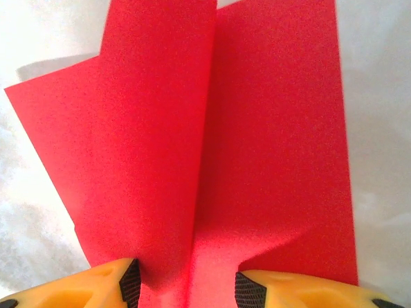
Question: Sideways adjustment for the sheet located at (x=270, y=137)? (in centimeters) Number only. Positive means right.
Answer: +1.7

